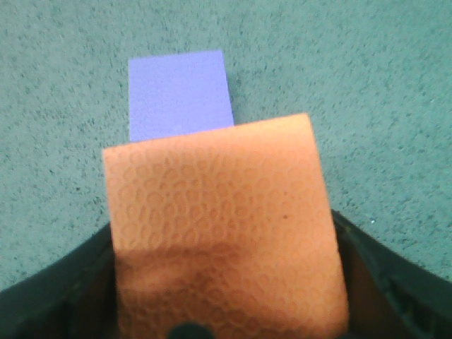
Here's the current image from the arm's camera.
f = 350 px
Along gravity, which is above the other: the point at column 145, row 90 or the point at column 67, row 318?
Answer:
point at column 67, row 318
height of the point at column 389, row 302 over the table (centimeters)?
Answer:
15.4
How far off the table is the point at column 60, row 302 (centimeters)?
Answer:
16.1
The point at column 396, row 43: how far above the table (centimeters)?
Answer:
0.0
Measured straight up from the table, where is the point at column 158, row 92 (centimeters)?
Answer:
5.9
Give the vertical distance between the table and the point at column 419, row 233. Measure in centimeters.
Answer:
0.0
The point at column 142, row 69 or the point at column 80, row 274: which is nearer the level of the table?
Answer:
point at column 142, row 69
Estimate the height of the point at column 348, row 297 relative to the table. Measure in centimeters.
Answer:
13.5
